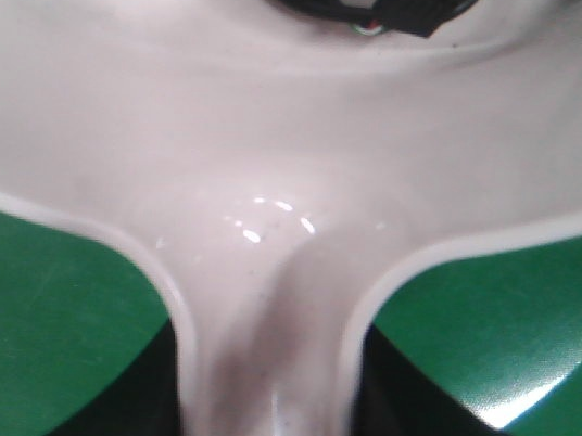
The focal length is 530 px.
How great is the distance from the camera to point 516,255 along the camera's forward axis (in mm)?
183

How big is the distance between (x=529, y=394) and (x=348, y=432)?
6.77 inches

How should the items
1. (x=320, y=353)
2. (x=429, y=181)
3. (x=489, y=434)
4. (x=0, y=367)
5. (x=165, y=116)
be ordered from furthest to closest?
1. (x=0, y=367)
2. (x=165, y=116)
3. (x=429, y=181)
4. (x=320, y=353)
5. (x=489, y=434)

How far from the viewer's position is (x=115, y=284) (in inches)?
7.72

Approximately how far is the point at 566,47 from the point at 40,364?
22.1cm

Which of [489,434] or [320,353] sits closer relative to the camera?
[489,434]

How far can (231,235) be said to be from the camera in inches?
4.34

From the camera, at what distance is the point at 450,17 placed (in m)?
0.124

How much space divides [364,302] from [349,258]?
0.013 meters

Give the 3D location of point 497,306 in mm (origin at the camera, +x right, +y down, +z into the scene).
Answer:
(71, 31, 191)

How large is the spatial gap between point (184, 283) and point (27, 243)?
11.1cm

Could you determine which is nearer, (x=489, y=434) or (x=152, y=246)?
(x=489, y=434)

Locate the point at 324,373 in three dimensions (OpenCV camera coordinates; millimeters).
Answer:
(5, 25, 86)

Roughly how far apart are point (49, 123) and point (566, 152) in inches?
4.28

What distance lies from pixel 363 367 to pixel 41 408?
0.198 m

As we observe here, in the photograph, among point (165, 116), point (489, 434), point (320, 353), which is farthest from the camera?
point (165, 116)

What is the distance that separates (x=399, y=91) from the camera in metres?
0.143

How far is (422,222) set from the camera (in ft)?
0.378

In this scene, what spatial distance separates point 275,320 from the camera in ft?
0.345

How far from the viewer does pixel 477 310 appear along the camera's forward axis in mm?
195

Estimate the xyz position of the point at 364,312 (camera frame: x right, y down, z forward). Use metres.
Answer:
(0.013, 0.017, 0.099)

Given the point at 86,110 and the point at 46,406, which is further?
the point at 46,406

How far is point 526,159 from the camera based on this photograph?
0.115m
